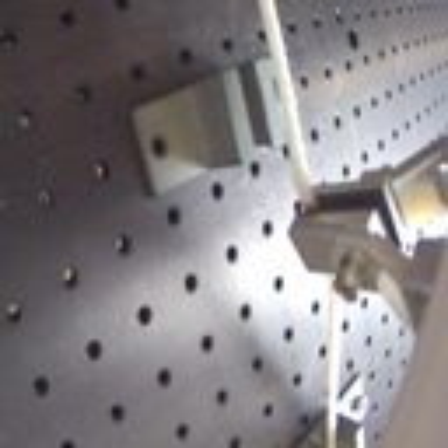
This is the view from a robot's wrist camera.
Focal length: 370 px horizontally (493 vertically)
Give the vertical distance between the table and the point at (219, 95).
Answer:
1.0 inches
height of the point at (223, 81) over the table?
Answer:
1.1 inches
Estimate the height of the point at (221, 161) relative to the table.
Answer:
0.6 inches
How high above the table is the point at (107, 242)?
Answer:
0.0 inches
